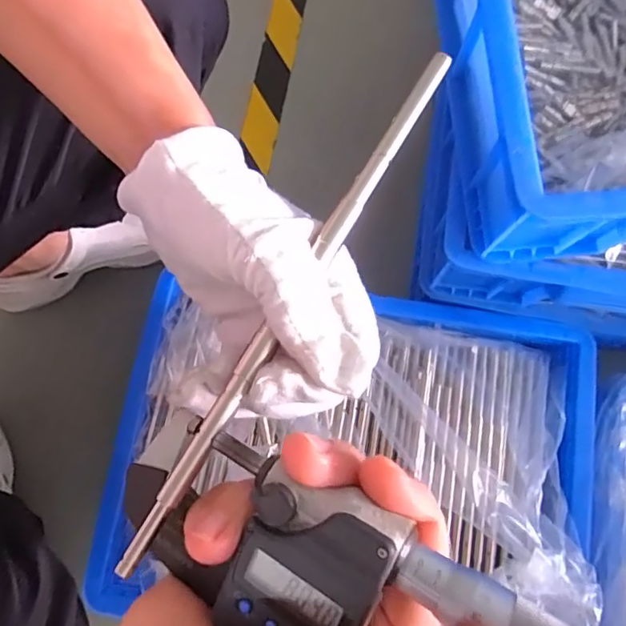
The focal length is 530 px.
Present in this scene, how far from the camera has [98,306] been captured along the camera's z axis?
2.248 ft

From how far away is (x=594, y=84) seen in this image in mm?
387

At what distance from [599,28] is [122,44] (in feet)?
1.200

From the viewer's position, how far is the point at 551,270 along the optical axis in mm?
386

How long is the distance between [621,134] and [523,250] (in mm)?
100

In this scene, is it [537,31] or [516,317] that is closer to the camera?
[537,31]

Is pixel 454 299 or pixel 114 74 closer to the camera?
pixel 114 74

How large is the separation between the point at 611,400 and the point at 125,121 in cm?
45.0

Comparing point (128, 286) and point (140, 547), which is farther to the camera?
point (128, 286)

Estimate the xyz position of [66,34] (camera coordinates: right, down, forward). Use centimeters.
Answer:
(-9.8, -11.1, 20.9)

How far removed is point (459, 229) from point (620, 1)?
215 millimetres

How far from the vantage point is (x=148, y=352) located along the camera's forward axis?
478 mm

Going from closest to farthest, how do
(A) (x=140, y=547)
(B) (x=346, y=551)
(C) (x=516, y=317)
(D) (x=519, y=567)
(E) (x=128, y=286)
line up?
(B) (x=346, y=551) < (A) (x=140, y=547) < (D) (x=519, y=567) < (C) (x=516, y=317) < (E) (x=128, y=286)

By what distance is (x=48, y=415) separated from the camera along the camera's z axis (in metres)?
0.687

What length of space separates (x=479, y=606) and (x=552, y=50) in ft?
1.318

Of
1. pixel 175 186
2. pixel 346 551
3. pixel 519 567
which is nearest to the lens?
pixel 346 551

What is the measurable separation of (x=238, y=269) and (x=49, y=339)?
61.2 centimetres

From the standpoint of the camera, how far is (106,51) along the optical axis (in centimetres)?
20.7

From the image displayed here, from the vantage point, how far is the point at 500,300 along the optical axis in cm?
48.7

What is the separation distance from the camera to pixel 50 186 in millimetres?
331

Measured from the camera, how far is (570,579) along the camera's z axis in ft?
1.185

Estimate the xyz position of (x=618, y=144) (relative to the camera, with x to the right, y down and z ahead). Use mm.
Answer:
(207, -114, 357)

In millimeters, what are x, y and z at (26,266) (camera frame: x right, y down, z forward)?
(-281, -45, 516)
